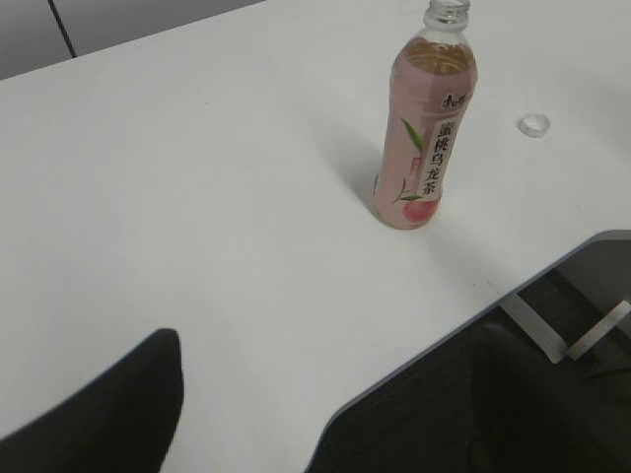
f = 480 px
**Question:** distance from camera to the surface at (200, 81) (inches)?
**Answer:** 18.8 in.

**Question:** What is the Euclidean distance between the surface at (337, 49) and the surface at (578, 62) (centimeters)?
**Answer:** 25.4 cm.

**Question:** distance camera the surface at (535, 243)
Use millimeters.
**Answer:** 366 mm.

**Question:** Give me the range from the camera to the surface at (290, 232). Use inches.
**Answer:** 14.4 in.

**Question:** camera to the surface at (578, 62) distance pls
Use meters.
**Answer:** 0.515 m.

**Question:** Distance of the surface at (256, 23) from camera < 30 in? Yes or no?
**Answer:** Yes.

